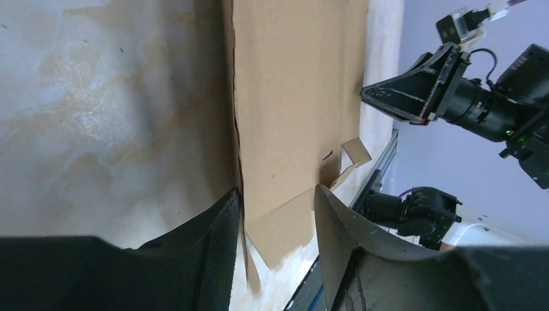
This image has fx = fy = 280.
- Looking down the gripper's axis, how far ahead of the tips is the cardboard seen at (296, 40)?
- 5.7 in
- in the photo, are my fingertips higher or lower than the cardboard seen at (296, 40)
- lower
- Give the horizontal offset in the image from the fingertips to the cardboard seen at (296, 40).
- 0.6 in right
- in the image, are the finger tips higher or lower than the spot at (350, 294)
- higher
